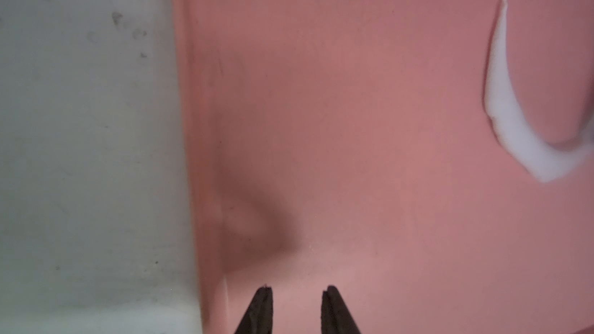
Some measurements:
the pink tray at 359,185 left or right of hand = Right
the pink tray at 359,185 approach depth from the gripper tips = 0.04 m
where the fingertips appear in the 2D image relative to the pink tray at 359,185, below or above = Below
